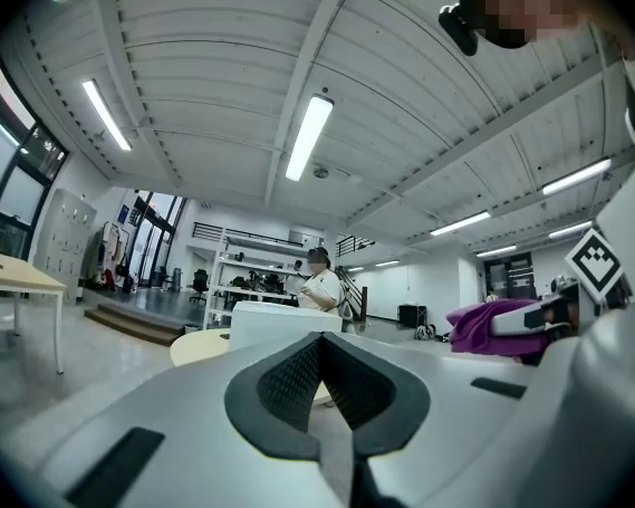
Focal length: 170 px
Given 10ft, is the spot at pixel (409, 132) nearer the camera than that? (yes/no) Answer: yes
depth from camera for the spot at pixel (321, 159)
Tell me briefly. Answer: The depth is 7.1ft.
Measure how far the spot at pixel (343, 190) and the spot at pixel (434, 193) are from each other. Tell me briefly. Answer: 5.3ft
How much distance separates the camera from the spot at pixel (282, 106)? Tell me briefly. Answer: 4.6ft.
Depth order question: does the spot at pixel (455, 250) come after the spot at pixel (434, 193) going away from the camera? (yes/no) Answer: yes
What distance is the spot at pixel (343, 190) from the camera at? Tell me briefly. Answer: Close to 9.3ft.
